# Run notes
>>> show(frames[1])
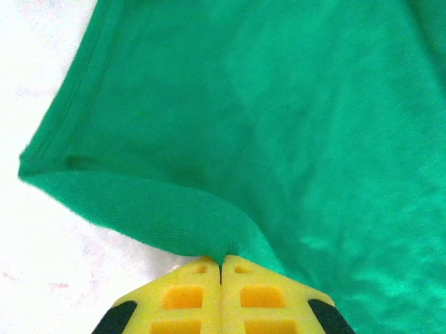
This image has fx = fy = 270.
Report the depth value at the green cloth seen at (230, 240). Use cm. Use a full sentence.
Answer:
The camera is 10.8 cm from the green cloth seen at (230, 240).
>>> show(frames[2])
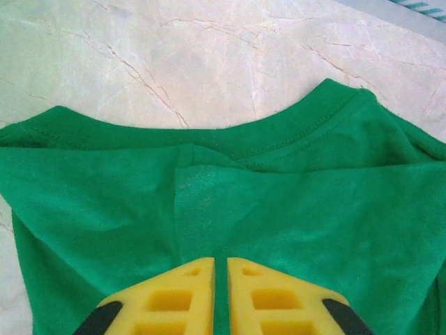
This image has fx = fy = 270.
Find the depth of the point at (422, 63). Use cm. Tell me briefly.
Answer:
I'd say 18.3 cm.
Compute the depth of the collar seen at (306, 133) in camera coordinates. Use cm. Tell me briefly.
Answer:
The collar seen at (306, 133) sits about 16.5 cm away.
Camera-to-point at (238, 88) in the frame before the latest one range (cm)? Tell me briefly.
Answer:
It's about 13.0 cm away.
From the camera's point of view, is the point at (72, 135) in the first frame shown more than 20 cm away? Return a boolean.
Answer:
False
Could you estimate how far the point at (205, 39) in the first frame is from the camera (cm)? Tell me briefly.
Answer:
It's roughly 12.6 cm from the lens.
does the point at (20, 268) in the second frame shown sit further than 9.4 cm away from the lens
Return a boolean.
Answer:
True
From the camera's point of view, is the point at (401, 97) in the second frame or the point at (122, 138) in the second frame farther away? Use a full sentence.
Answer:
The point at (401, 97) in the second frame is more distant.
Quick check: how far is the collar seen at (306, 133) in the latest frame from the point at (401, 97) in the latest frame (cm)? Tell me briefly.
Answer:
I get 7.4 cm.
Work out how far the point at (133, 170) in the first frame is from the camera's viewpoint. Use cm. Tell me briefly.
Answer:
About 12.6 cm from the camera.
